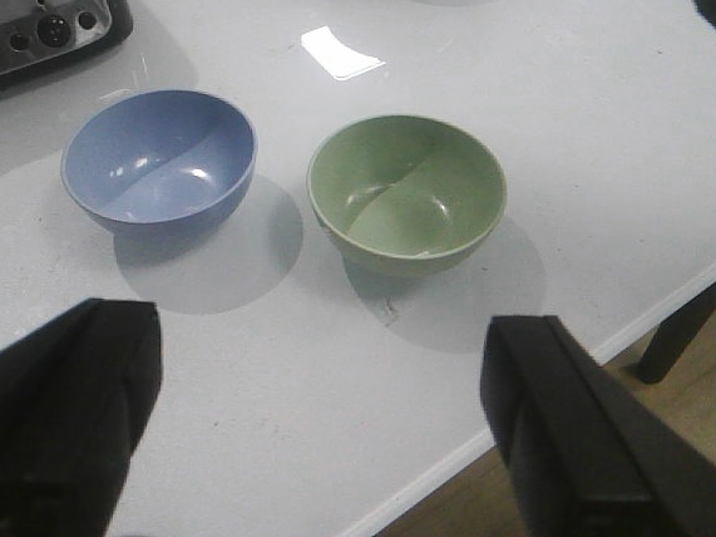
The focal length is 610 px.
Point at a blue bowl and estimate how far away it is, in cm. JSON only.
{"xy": [164, 159], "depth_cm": 49.4}
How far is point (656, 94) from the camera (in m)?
0.56
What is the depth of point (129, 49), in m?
0.61
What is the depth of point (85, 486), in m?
0.07
